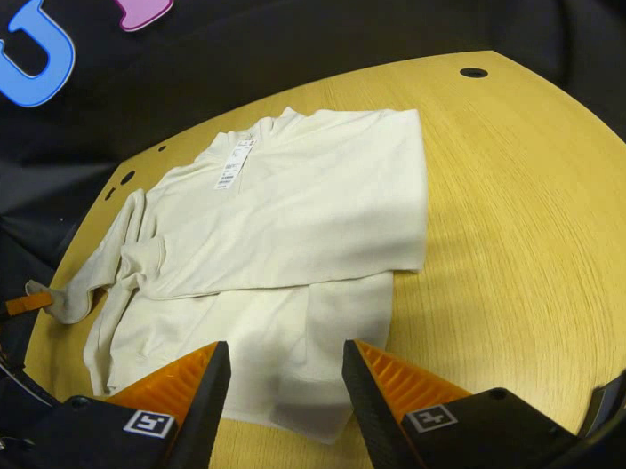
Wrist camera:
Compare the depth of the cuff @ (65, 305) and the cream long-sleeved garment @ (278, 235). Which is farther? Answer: cuff
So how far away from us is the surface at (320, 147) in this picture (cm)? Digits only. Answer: 37.3
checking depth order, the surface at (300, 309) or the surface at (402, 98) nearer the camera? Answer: surface at (300, 309)
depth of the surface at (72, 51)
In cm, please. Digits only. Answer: 30.1
